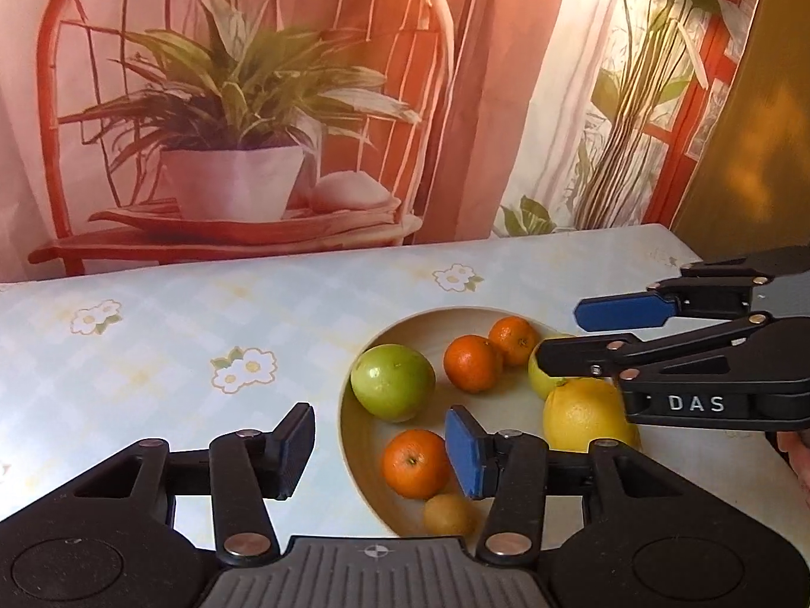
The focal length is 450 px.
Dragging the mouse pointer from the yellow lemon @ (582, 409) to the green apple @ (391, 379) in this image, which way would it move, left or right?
left
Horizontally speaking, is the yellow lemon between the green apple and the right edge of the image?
yes
